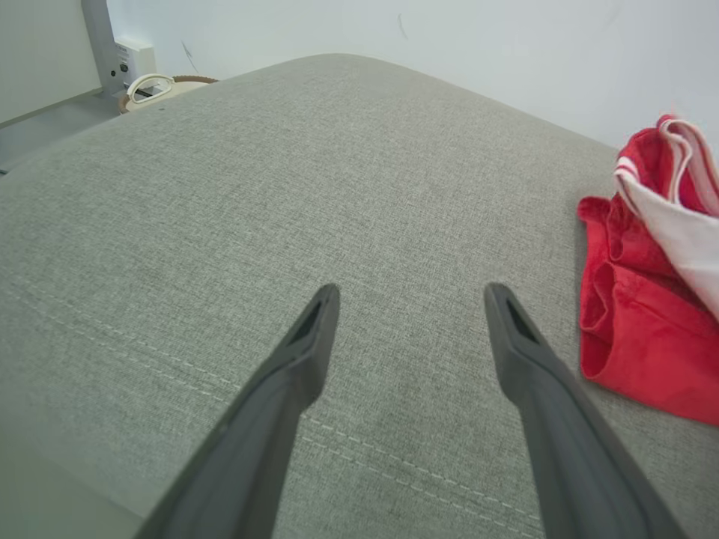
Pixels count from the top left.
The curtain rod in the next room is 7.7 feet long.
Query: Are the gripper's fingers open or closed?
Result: The gripper's fingers are open, with a gap between them.
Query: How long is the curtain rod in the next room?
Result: 7.7 feet
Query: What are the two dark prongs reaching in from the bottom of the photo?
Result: They are the fingers of a gripper.
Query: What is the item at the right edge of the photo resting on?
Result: It is resting on a grey fabric-covered surface.
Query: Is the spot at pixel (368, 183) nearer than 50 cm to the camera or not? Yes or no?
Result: yes
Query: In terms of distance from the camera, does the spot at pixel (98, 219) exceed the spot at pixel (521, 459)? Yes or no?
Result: yes
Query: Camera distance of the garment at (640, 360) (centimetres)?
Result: 15.7
